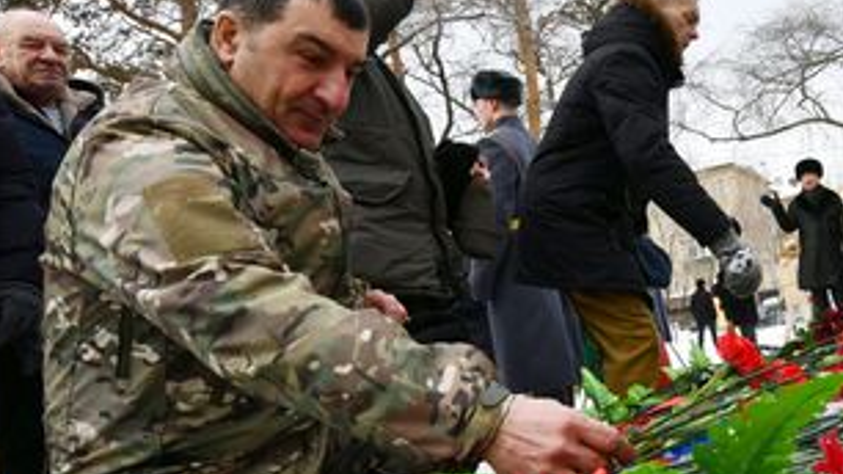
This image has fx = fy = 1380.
the dark trousers at [23, 458] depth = 2.68 metres
far object the spot at pixel [599, 155] vs the camouflage pattern sleeve at [271, 310] = the spot at pixel [599, 155]
farther-by the spot at pixel [395, 221] vs the spot at pixel [271, 122] = 0.82 metres
the spot at pixel [252, 332] z-depth = 1.35 metres
real distance the dark trousers at [23, 458] to the camouflage pattern sleeve at [271, 310] = 1.50 metres
